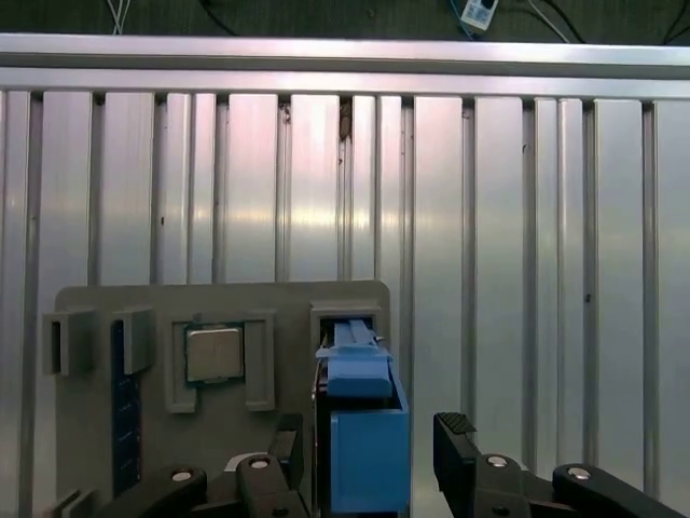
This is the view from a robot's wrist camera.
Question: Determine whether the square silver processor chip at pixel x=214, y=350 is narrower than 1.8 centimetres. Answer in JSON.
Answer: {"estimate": false}

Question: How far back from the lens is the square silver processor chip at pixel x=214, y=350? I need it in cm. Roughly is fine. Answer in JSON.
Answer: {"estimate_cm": 25}

